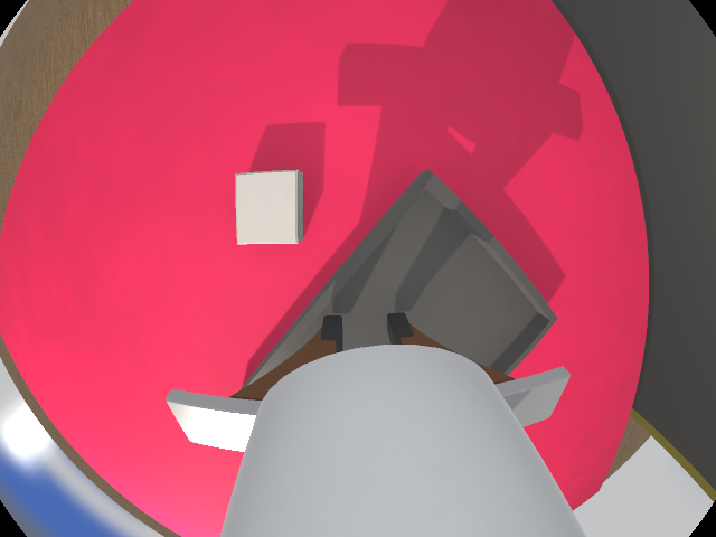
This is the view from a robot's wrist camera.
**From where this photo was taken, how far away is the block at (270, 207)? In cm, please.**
Roughly 10.9cm.

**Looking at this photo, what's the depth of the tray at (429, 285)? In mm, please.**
Roughly 134mm.

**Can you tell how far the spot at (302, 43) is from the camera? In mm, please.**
Roughly 103mm.

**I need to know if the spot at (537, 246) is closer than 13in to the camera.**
Yep.

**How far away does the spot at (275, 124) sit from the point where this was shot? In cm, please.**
Roughly 11.4cm.

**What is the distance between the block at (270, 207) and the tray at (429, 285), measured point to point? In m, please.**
Roughly 0.087m.

